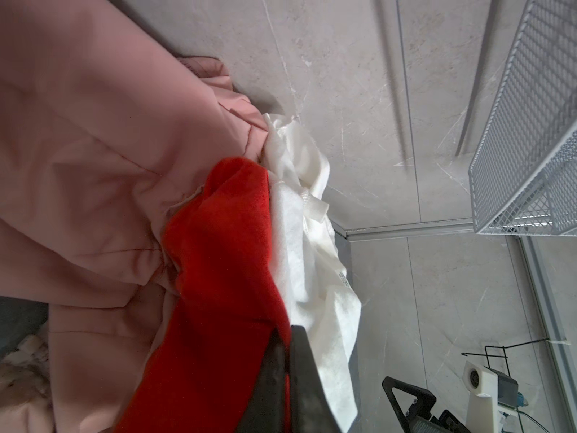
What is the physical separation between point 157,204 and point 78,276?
0.200 feet

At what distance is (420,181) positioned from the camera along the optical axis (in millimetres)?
480

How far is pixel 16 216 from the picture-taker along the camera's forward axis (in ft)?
0.419

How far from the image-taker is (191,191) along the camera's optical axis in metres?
0.180

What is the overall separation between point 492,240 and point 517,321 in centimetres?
19.9

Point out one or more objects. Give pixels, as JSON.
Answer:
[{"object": "bright red cloth", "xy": [223, 262]}]

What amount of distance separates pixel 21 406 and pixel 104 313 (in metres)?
0.049

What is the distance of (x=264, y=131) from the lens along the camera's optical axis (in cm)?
22.5

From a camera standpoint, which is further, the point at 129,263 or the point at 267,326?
the point at 129,263

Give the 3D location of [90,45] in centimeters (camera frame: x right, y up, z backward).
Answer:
(-9.8, 7.9, -11.7)

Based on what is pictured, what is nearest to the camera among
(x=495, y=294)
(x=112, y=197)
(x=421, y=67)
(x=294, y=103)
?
(x=112, y=197)

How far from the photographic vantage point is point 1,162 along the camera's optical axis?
121 millimetres

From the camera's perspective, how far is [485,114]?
0.298m

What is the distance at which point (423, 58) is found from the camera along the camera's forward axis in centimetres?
22.6

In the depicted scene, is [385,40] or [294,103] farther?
[294,103]

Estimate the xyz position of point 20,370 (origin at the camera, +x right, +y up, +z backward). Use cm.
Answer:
(-14.7, -7.9, -13.6)

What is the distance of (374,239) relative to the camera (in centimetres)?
84.9

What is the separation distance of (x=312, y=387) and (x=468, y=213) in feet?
2.590
